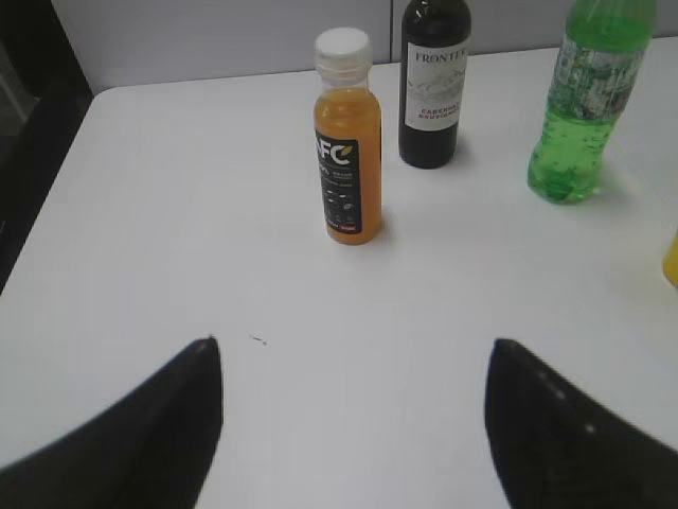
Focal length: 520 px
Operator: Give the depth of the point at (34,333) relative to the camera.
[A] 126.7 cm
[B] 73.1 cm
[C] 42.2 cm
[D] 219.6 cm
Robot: C
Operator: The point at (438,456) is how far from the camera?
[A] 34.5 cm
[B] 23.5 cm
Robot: A
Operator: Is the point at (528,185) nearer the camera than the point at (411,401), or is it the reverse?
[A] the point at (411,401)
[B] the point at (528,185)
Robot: A
